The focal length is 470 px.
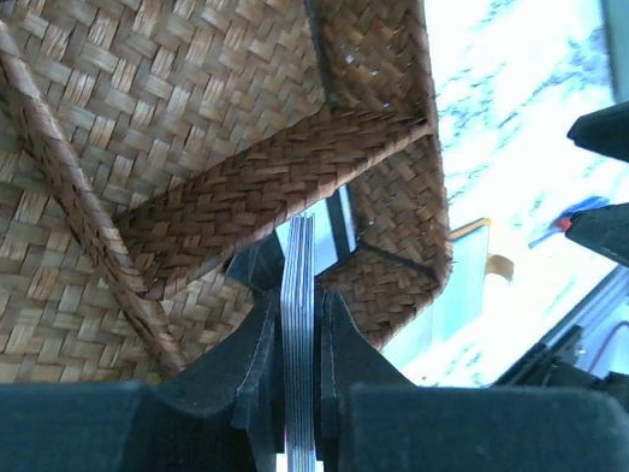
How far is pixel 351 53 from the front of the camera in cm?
24.0

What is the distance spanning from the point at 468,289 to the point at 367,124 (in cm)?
23.7

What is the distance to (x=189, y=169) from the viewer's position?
0.765ft

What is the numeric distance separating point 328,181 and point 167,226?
2.75 inches

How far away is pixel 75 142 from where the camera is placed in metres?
0.20

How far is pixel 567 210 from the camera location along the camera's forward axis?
54.4 centimetres

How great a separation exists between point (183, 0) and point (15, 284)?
0.466ft

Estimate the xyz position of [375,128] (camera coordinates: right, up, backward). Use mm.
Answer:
(30, 53, -232)

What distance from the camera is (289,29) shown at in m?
0.25

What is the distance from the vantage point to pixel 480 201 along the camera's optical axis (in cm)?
41.5

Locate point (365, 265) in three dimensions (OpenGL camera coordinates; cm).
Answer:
(3.2, -1.9, -30.2)

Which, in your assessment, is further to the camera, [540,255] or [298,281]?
[540,255]

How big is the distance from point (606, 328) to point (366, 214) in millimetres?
672

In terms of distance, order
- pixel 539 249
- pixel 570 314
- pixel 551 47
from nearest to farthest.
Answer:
pixel 551 47
pixel 539 249
pixel 570 314

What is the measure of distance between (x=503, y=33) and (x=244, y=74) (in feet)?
0.79

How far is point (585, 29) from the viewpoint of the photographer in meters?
0.46

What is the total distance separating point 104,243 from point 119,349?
10.8 centimetres

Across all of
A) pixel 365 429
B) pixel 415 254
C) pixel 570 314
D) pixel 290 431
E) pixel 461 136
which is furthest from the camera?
pixel 570 314

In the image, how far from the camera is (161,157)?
223mm

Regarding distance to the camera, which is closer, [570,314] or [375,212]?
[375,212]

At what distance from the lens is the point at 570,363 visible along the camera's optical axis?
67.7cm

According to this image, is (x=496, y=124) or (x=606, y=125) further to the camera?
(x=496, y=124)

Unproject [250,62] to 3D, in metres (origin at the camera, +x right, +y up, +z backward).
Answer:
(-0.032, 0.087, -0.239)
